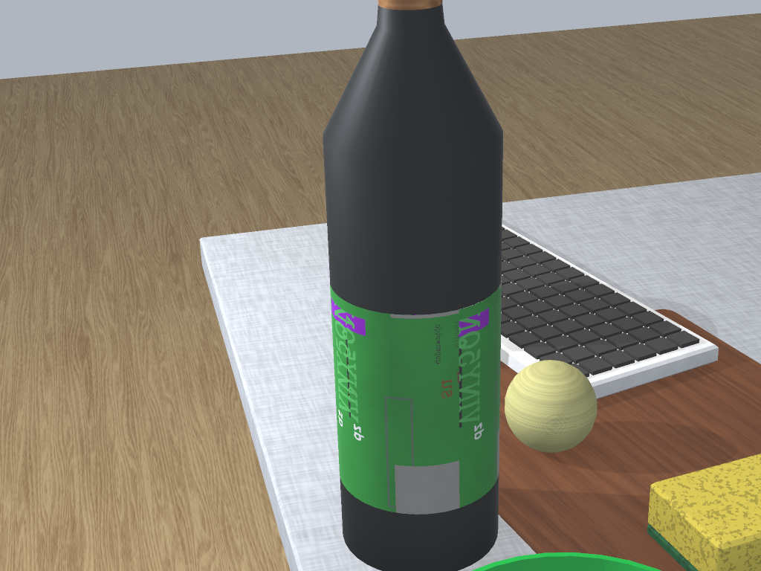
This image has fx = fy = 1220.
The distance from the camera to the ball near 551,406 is 72.6 cm.
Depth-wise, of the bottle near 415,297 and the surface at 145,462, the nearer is the bottle near 415,297.
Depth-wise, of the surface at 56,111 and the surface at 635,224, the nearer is the surface at 635,224.
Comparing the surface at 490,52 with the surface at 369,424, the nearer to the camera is the surface at 369,424.
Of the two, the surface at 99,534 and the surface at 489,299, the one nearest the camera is the surface at 489,299.
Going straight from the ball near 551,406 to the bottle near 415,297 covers 17.8 cm.
